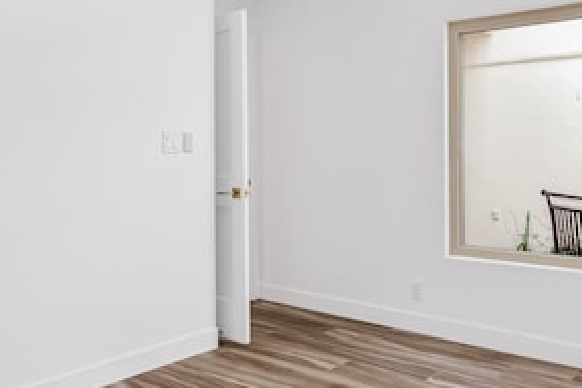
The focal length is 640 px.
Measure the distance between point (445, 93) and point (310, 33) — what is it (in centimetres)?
122

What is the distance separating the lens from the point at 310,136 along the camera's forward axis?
472 centimetres

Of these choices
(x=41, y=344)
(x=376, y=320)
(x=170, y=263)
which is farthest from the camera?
(x=376, y=320)

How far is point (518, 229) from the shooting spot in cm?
393

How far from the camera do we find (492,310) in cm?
380

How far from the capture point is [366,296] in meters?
4.45

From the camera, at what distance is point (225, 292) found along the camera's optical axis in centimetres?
412

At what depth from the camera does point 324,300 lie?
185 inches

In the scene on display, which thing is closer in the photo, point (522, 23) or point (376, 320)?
point (522, 23)

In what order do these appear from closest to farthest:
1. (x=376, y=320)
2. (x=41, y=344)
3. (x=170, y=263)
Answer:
(x=41, y=344) < (x=170, y=263) < (x=376, y=320)

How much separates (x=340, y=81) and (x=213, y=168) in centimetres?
121

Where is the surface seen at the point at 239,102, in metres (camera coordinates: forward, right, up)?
(3.88, -0.31, 0.57)

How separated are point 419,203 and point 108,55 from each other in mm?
2109

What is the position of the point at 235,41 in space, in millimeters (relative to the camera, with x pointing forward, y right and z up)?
(3835, -329, 930)

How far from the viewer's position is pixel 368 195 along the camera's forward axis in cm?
440

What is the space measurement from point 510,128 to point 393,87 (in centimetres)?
81

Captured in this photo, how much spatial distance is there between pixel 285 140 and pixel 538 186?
191 centimetres

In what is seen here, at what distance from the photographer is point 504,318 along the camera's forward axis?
374cm

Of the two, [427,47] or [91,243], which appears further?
[427,47]

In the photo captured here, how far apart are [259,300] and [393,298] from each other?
126 cm

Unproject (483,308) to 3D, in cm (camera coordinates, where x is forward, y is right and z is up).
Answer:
(384, 118, -69)

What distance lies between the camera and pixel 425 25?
402cm

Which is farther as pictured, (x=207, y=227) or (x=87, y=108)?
(x=207, y=227)
